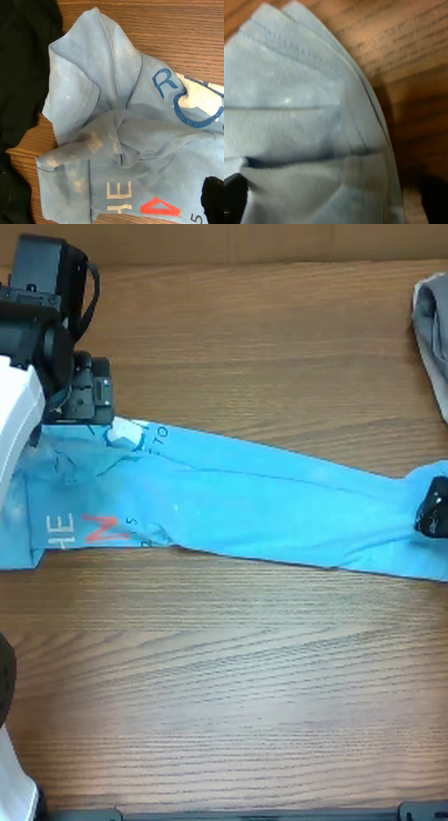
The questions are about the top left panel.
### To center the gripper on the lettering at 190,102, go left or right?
Going by the photo, right.

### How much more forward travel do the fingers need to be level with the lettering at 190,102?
Approximately 15.4cm.

